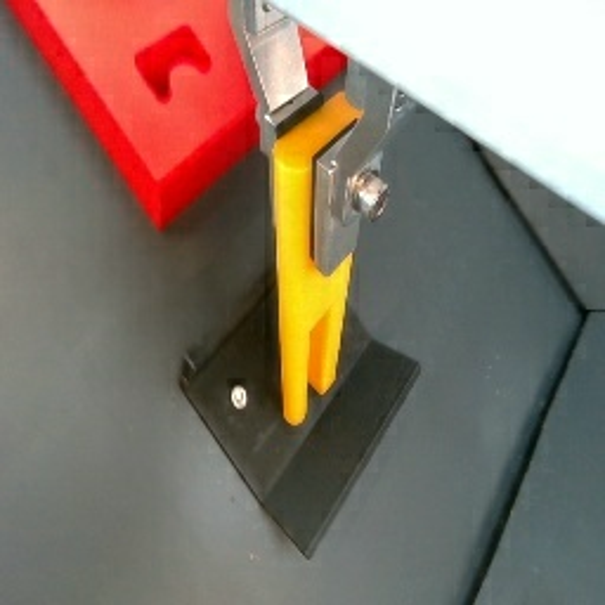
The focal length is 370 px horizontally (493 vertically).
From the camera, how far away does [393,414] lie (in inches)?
9.39

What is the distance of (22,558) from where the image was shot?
18.9 centimetres

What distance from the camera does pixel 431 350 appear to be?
0.994 feet

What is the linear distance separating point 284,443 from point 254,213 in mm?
126

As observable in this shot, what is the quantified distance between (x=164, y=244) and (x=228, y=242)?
43 mm

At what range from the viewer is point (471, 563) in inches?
10.78

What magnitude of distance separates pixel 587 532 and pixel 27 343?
38.5 cm

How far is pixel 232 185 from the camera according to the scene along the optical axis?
0.275 m

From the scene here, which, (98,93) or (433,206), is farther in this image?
(433,206)

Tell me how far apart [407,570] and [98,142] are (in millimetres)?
308

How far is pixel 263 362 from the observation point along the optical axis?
9.72 inches

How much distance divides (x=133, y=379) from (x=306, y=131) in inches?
6.43

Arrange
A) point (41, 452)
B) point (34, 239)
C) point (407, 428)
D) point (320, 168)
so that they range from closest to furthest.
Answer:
1. point (320, 168)
2. point (41, 452)
3. point (34, 239)
4. point (407, 428)

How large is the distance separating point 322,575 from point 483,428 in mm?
163

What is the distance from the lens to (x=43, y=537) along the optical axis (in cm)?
19.4

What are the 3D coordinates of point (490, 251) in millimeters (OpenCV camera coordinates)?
(186, -36, 351)

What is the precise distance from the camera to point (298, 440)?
0.799ft

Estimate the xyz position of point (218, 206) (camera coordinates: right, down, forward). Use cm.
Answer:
(-5.6, -5.2, 26.7)

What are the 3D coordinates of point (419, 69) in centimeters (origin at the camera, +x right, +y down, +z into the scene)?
(2.2, -3.2, 6.6)

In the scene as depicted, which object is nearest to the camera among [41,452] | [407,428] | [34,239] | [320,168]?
[320,168]

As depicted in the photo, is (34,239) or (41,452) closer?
(41,452)

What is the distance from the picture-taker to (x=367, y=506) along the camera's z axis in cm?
25.7

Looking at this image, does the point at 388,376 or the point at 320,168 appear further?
the point at 388,376
